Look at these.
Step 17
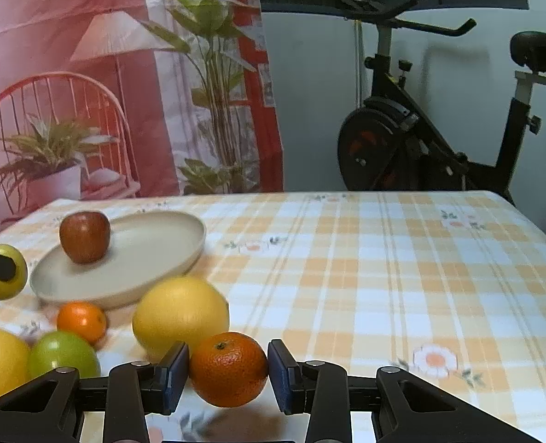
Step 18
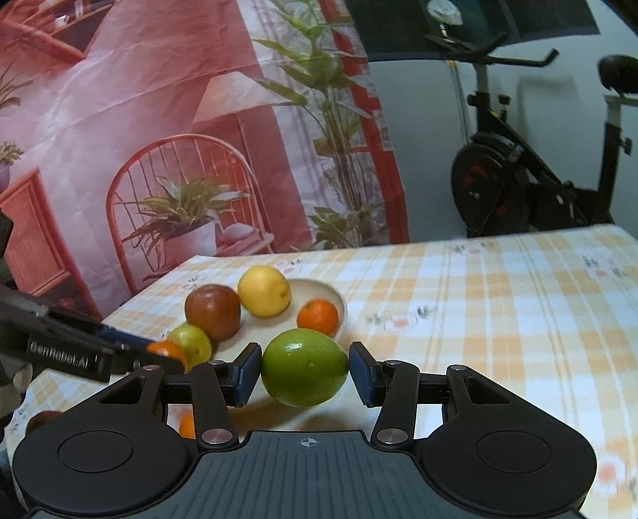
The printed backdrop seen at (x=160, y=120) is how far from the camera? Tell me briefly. About 609 mm.
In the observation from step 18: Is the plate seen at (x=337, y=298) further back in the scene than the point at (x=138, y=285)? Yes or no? no
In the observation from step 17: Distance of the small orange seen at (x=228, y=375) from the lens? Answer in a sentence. It's 126 mm away.
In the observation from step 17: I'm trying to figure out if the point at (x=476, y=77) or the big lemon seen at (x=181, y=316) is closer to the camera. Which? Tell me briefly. The big lemon seen at (x=181, y=316).
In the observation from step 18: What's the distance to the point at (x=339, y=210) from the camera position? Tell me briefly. Somewhere near 907 mm.
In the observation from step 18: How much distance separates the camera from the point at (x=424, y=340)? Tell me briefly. Close to 230 mm.
